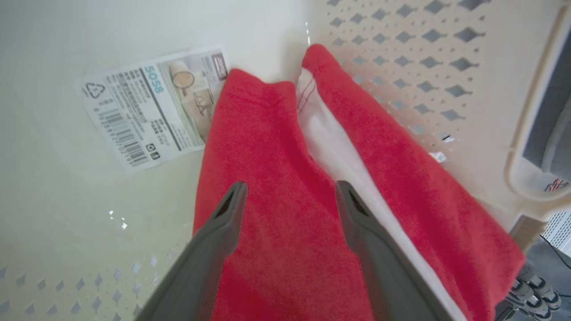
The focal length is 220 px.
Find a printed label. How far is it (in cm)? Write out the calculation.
Position in the image: (147, 106)
Opposite edges: (97, 127), (217, 95)
Size in the image = sqrt((217 - 97)^2 + (127 - 95)^2) = 124 px
Physical size: about 7.7 cm
Distance from the camera = focal length * physical size / size in the image = 220 * 7.7 / 124 = 13.7 cm
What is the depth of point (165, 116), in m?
0.144
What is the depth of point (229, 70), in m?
0.151
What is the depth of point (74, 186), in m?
0.136
